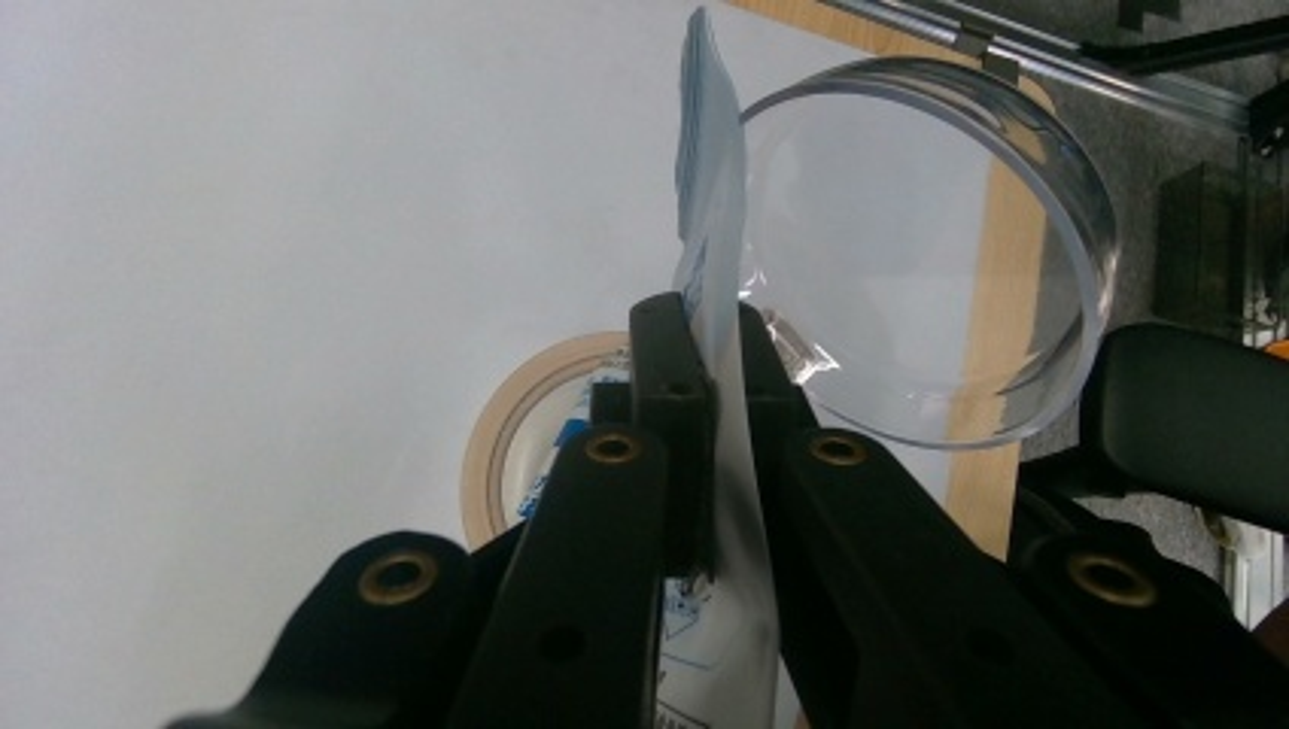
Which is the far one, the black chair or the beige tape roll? black chair
